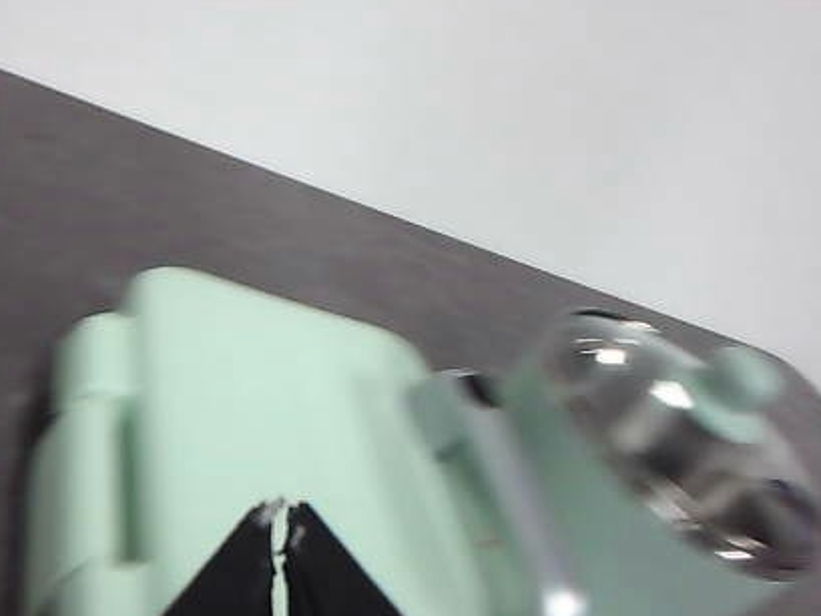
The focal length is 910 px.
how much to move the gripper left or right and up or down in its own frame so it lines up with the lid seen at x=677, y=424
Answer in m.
Right by 0.182 m, then down by 0.124 m
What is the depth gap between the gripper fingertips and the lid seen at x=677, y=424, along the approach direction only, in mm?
Approximately 273 mm
